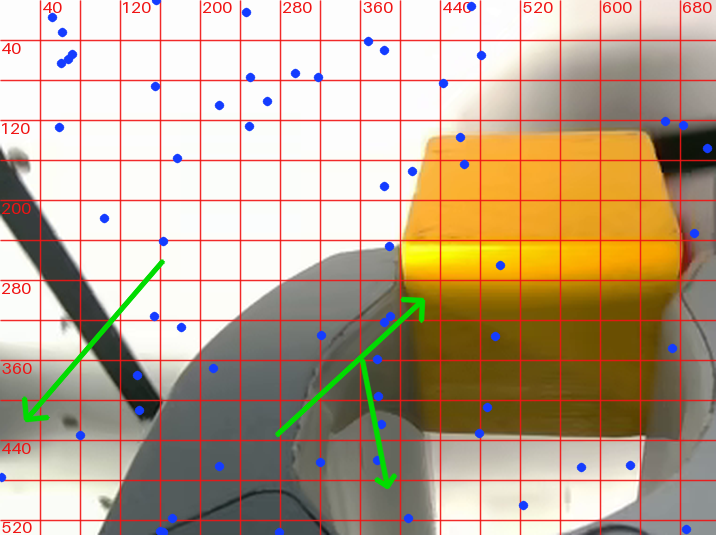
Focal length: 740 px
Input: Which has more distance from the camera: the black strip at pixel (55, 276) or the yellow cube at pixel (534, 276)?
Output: Of the yellow cube at pixel (534, 276) and the black strip at pixel (55, 276), the more remote from the camera is the black strip.
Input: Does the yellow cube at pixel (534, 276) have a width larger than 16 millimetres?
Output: yes
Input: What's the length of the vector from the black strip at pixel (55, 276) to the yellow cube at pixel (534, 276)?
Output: A straight line from the black strip at pixel (55, 276) to the yellow cube at pixel (534, 276) would be 269 millimetres long.
